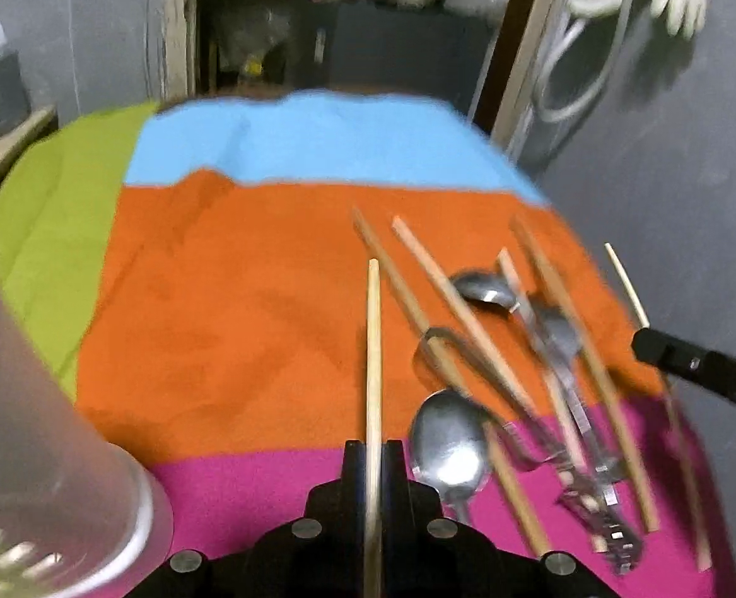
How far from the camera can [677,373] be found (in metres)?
0.142

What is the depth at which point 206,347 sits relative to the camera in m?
0.162

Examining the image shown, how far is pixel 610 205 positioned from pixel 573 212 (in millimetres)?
115

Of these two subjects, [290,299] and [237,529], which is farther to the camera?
[290,299]

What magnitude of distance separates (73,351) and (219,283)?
8.5 centimetres

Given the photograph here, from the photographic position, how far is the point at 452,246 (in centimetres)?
24.2

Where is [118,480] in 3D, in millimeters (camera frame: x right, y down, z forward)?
(-73, 50, 86)

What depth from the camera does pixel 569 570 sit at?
0.054 m

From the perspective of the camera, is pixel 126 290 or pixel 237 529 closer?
pixel 237 529

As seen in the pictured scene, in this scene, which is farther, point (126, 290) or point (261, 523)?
point (126, 290)

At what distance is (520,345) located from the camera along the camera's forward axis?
7.59 inches

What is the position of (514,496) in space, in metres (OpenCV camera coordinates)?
(0.060, 0.078, 0.133)

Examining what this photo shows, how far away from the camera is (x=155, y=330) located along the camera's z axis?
162 mm

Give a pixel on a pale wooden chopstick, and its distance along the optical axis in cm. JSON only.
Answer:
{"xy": [374, 356], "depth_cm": 13.7}

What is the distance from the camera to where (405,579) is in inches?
2.35

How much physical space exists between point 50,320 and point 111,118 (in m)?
0.295

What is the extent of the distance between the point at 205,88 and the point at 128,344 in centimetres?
147.4

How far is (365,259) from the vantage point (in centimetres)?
22.0
